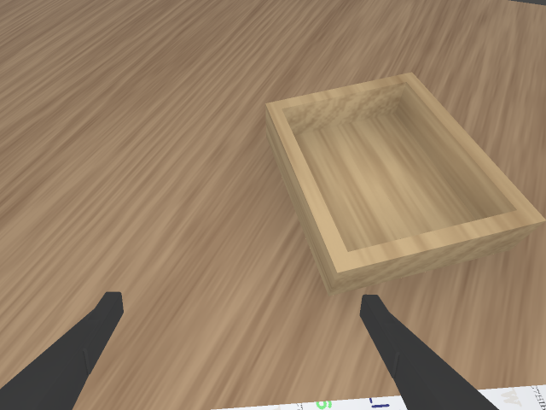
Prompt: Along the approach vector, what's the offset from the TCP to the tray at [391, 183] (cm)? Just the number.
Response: 7.0

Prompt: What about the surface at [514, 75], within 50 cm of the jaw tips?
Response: yes

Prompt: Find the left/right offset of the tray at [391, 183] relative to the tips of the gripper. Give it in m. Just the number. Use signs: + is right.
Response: 0.076

